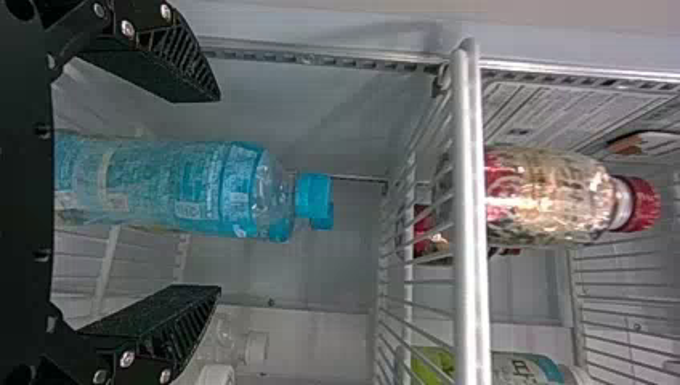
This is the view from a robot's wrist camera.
Operator: What distance separates the red-capped bottle located at x=554, y=194 from the camera?
Robot: 7.9 in
Operator: Less than 4.1 in from the camera: is that where the blue-capped bottle located at x=188, y=190 is?
Robot: No
Operator: Work out how far point x=632, y=21 is from the camera's viewpoint.
Robot: 7.6 in
Operator: Estimate how far from the lens point x=334, y=26 is.
Robot: 8.4 in
Operator: How far from the camera would you say point x=464, y=204 is?
Robot: 6.6 in
